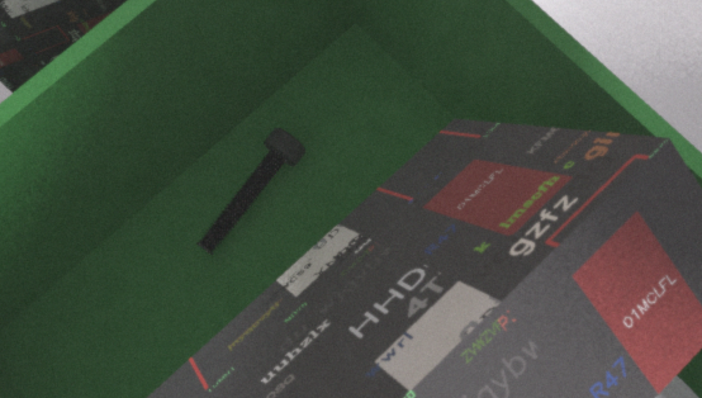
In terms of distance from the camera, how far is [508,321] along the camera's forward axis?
25.1 centimetres

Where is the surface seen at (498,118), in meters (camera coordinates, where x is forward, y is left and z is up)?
(0.478, -0.079, 0.043)

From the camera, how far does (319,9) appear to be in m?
0.502

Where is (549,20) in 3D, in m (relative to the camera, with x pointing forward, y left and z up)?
(0.368, -0.082, 0.073)

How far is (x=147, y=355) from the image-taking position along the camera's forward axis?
1.662 feet

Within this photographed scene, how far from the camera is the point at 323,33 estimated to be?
531mm

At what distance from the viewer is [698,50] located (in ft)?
1.782

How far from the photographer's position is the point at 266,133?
53.8 centimetres

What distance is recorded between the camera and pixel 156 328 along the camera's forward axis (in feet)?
1.674

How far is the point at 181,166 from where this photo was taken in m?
0.526
